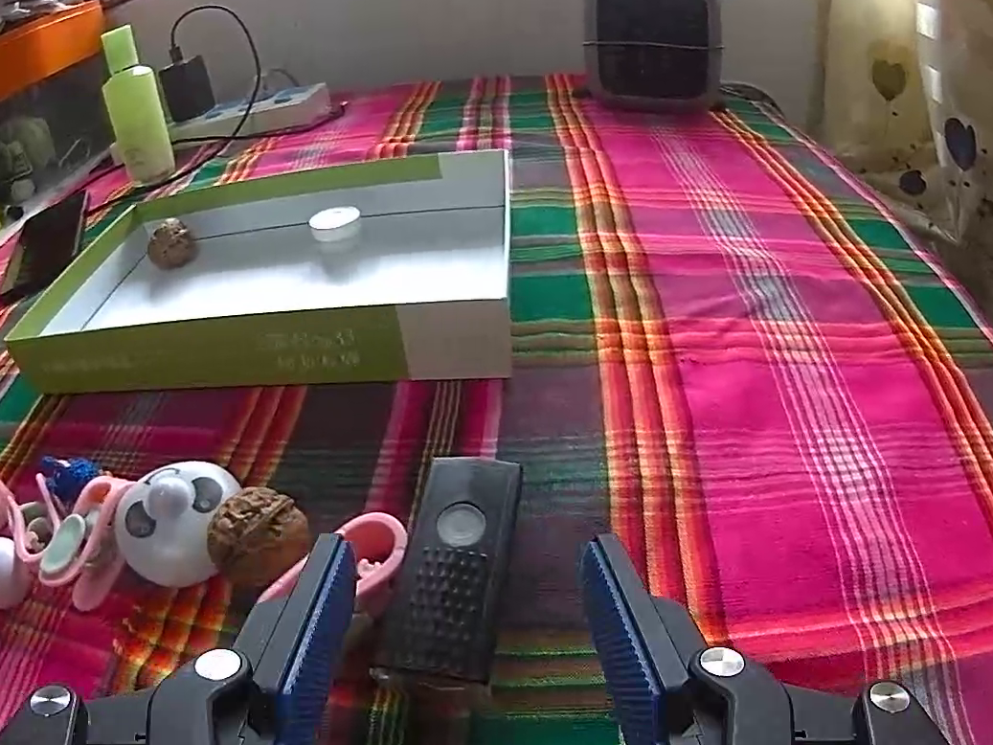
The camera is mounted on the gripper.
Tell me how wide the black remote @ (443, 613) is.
2.6 centimetres
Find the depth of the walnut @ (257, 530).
15.4 centimetres
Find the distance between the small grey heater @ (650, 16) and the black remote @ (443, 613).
47.4 centimetres
